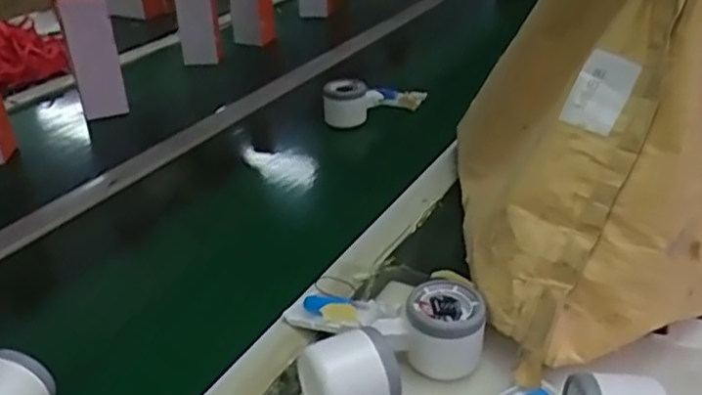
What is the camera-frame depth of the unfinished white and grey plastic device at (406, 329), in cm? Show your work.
Edges: (289, 310), (473, 370)
Real size parallel to the image plane ≈ 15.1 cm
Apparent size = √((473 - 289)² + (370 - 310)²) = 194 px
Focal length ≈ 660 px
Depth = focal length · real size / apparent size = 660 · 15.1 / 194 = 51.4 cm
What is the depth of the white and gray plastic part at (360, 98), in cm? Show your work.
Edges: (323, 97), (426, 97)
Real size parallel to the image plane ≈ 14.5 cm
Apparent size = 426 - 323 = 103 px
Depth = focal length · real size / apparent size = 660 · 14.5 / 103 = 92.9 cm
